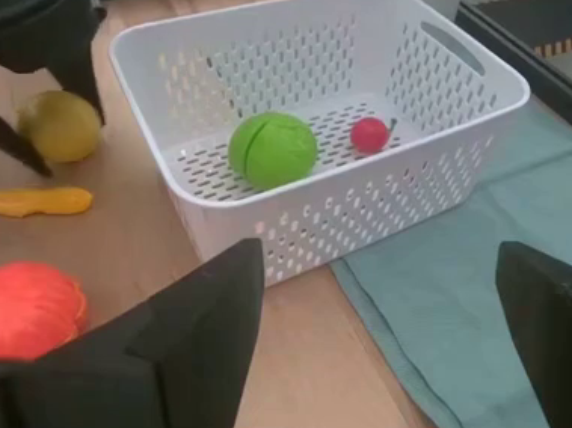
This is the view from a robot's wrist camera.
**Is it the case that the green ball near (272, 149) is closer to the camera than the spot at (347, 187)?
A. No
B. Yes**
A

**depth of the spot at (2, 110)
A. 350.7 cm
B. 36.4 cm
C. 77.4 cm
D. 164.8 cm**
B

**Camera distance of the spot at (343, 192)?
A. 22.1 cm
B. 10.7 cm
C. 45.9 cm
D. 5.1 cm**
A

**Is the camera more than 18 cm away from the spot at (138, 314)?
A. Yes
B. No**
B

